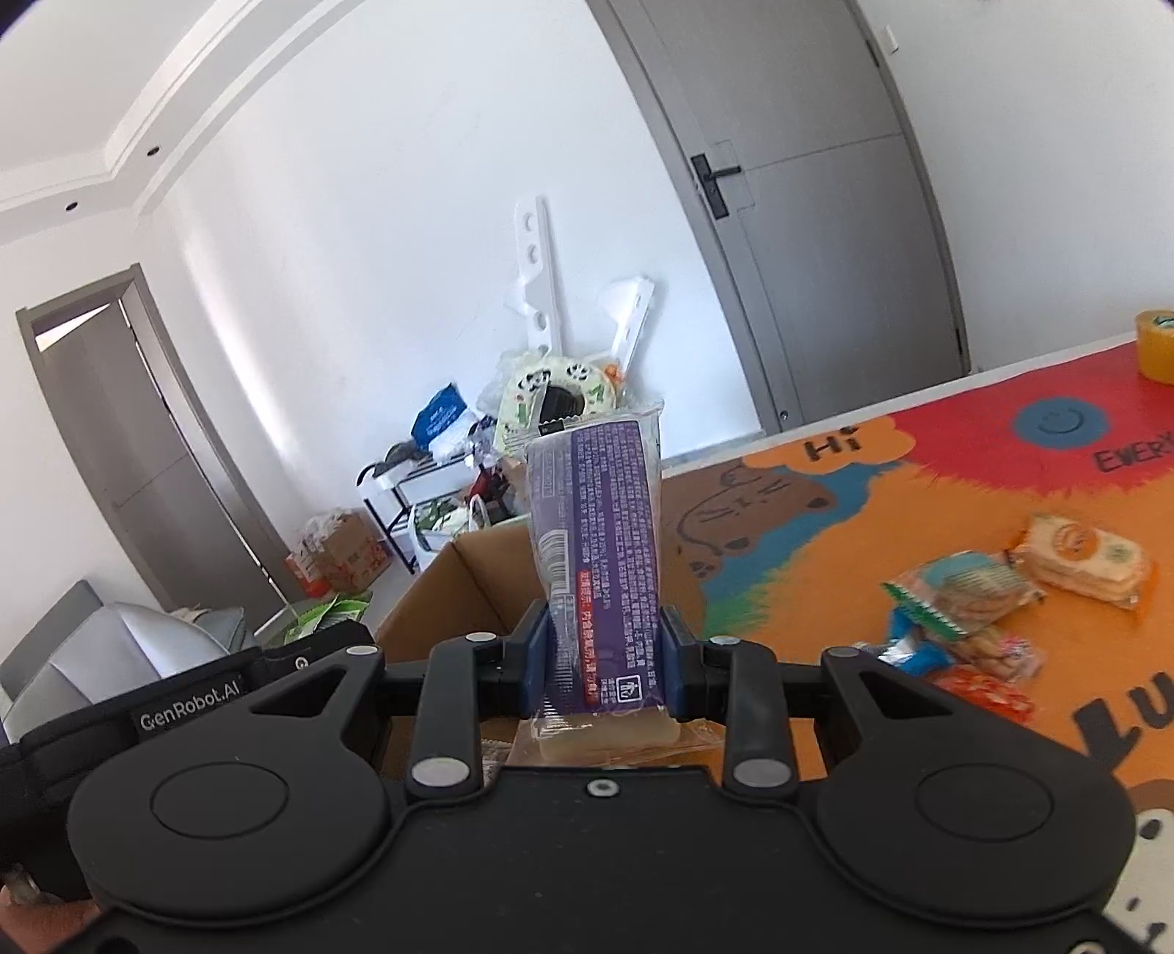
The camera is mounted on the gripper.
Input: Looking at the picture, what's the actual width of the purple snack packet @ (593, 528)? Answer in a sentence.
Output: A grasp on the purple snack packet @ (593, 528) requires a jaw opening of about 29 mm.
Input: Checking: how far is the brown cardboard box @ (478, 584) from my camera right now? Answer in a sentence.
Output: The brown cardboard box @ (478, 584) is at a depth of 365 mm.
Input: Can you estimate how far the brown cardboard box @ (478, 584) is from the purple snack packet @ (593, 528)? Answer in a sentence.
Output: The estimated distance from the brown cardboard box @ (478, 584) to the purple snack packet @ (593, 528) is 249 mm.
